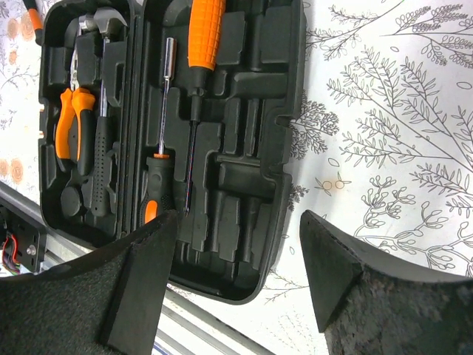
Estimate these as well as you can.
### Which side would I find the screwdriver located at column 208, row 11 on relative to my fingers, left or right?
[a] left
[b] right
a

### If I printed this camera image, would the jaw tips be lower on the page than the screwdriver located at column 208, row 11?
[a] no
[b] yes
b

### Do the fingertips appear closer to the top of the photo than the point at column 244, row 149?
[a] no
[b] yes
a

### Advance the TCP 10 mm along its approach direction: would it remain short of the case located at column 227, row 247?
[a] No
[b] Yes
b

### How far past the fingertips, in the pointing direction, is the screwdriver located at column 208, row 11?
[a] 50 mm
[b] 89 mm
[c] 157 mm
c

